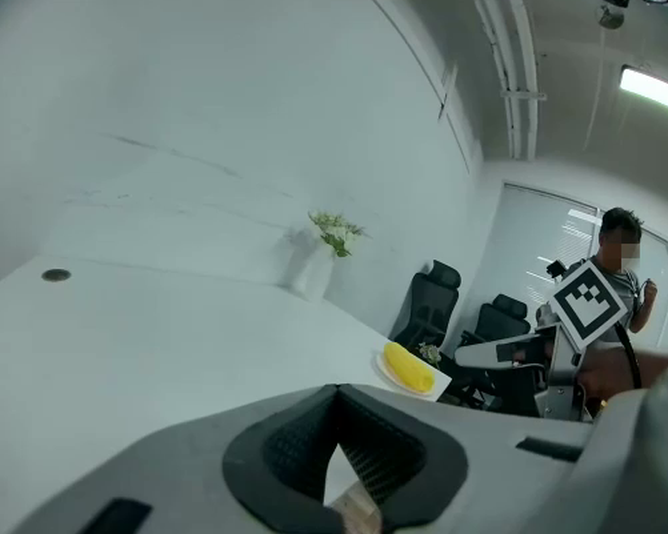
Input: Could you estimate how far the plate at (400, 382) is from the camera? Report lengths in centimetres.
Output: ~35.8 cm
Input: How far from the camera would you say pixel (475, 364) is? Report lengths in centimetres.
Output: ~18.2 cm
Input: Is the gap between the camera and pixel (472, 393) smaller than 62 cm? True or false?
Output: false
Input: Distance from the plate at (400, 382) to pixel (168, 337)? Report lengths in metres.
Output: ~0.433 m
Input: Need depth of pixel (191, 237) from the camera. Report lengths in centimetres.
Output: ~50.4 cm
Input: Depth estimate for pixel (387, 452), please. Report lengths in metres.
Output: ~0.059 m
